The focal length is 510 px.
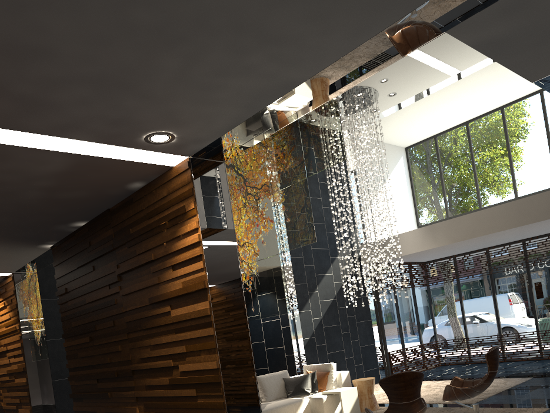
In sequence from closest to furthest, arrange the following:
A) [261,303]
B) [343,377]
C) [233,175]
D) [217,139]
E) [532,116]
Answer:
[217,139], [261,303], [233,175], [343,377], [532,116]

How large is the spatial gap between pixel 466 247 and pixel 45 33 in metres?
11.0

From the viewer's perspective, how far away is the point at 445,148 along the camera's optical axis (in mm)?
13472

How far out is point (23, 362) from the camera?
21.2ft

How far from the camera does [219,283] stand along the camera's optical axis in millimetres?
3559

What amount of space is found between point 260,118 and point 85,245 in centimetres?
258

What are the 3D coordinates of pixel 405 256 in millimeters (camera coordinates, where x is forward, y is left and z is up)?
(11525, -2967, -1115)

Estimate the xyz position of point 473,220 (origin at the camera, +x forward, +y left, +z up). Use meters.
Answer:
(10.28, -3.96, -0.28)

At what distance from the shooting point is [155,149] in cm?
350

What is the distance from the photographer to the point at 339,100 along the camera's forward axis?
10878 millimetres

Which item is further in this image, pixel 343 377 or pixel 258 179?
pixel 343 377

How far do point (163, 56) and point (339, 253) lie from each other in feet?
26.5

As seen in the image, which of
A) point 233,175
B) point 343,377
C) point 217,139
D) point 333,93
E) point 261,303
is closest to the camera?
point 333,93

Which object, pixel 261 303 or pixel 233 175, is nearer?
pixel 261 303

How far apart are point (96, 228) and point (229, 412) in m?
2.34

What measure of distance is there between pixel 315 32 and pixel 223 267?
1728mm

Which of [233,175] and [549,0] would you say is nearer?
[549,0]

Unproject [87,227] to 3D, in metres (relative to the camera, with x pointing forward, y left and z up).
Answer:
(4.95, 1.79, -0.21)

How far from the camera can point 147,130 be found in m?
3.21

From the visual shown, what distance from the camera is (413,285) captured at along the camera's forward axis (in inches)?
504

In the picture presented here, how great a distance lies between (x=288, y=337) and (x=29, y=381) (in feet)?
16.0

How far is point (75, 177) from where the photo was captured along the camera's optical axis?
377 cm

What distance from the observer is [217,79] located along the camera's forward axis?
2.76 m
